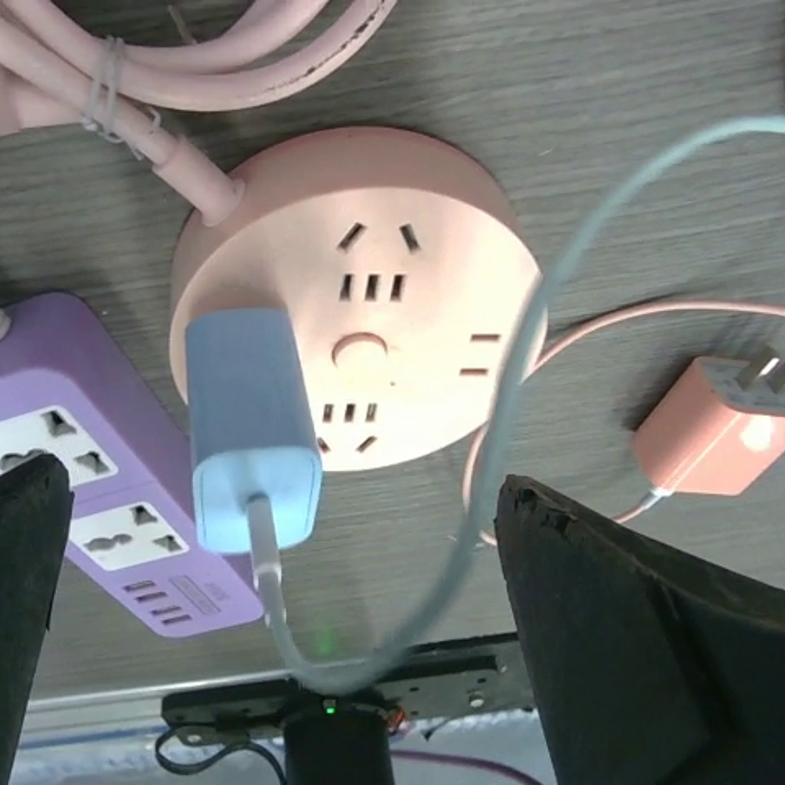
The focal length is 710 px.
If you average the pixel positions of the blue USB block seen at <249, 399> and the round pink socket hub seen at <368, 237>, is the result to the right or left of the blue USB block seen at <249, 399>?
right
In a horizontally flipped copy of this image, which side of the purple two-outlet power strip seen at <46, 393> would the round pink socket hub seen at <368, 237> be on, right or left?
left
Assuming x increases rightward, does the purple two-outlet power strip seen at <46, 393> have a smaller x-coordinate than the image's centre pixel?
yes
